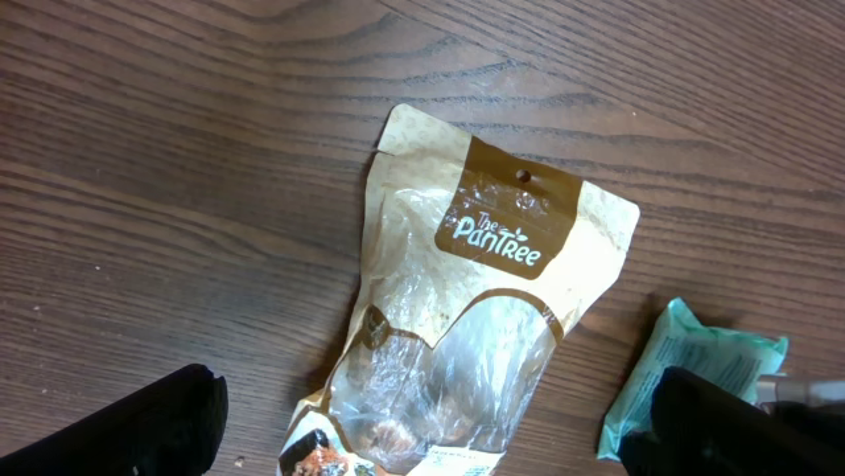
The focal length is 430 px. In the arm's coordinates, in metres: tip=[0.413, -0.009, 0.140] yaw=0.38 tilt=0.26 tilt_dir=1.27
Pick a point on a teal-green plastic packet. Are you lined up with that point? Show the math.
Teal-green plastic packet: at (729, 356)
Going straight down, the gripper lands at: (382, 247)
Error right in the image ≈ 0.206 m
Error up in the image ≈ -0.073 m
Image right, in the arm's axes = (cos(yaw), sin(yaw)) = (cos(0.38), sin(0.38)) = (0.929, 0.371)
Image up, in the arm's axes = (-sin(yaw), cos(yaw)) = (-0.371, 0.929)
Move = error right × image right + error up × image up = 0.206 × (0.929, 0.371) + (-0.073) × (-0.371, 0.929) = (0.218, 0.009) m
Goal = tip + move = (0.413, -0.009) + (0.218, 0.009) = (0.631, 0.000) m
Length of the move = √(0.218² + 0.009²) = 0.218 m
Lined up (within 0.02 m)? 0.218 ≥ 0.02, so no
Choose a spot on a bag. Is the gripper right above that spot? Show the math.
Bag: at (497, 237)
Going straight down, the gripper lands at: (382, 247)
Error right in the image ≈ 0.061 m
Error up in the image ≈ 0.002 m
Image right, in the arm's axes = (cos(yaw), sin(yaw)) = (cos(0.38), sin(0.38)) = (0.929, 0.371)
Image up, in the arm's axes = (-sin(yaw), cos(yaw)) = (-0.371, 0.929)
Move = error right × image right + error up × image up = 0.061 × (0.929, 0.371) + 0.002 × (-0.371, 0.929) = (0.056, 0.024) m
Goal = tip + move = (0.413, -0.009) + (0.056, 0.024) = (0.469, 0.015) m
Length of the move = √(0.056² + 0.024²) = 0.061 m
Lined up (within 0.02 m)? 0.061 ≥ 0.02, so no
